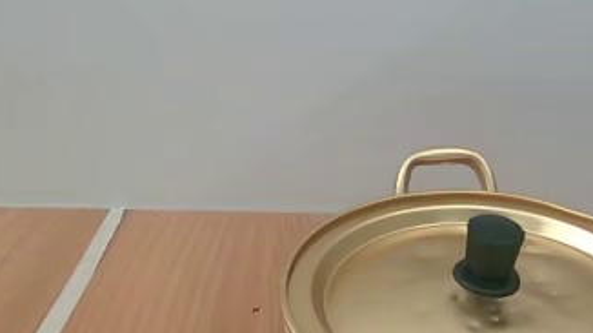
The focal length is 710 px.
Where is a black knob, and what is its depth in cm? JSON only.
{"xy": [495, 237], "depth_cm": 27.5}
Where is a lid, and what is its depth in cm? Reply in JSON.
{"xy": [488, 304], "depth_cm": 27.5}
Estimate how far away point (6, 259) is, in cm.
42.6
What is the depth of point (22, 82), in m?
0.436
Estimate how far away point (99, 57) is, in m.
0.430
